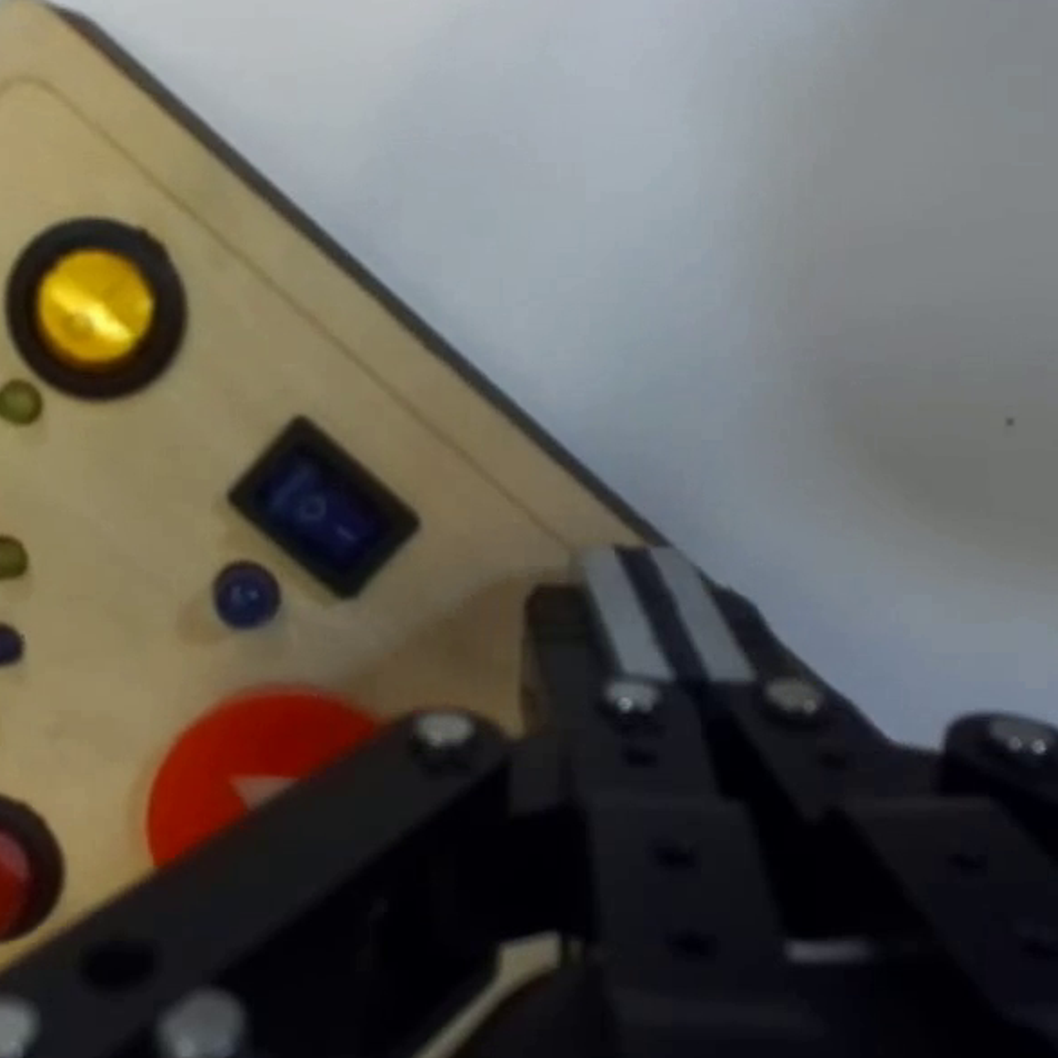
Q1. Estimate the blue switch's real width, not how big it looks in the image. Answer in centimetres.
A1. 2.1 cm

Q2. distance camera the blue switch
Answer in centimetres.
A2. 16.8 cm

Q3. How far away does the yellow button sit from the point where this was shot (centimetres)?
A3. 16.3 cm

Q4. Depth of the wooden board from the viewer (centimetres)?
A4. 17.3 cm

Q5. The blue switch at (325, 507) from the yellow button at (96, 307), distance (centimetres)?
A5. 3.8 cm

